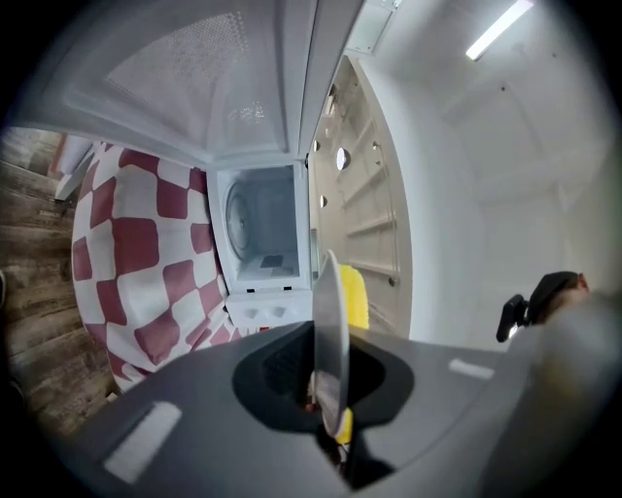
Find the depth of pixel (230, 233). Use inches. Around 13.6 in.
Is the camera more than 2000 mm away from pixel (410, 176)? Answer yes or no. no
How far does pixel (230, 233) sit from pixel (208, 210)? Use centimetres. Looks like 8.1 cm.
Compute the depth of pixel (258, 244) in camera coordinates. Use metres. 0.571 m from the camera.
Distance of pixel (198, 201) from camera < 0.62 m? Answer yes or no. yes
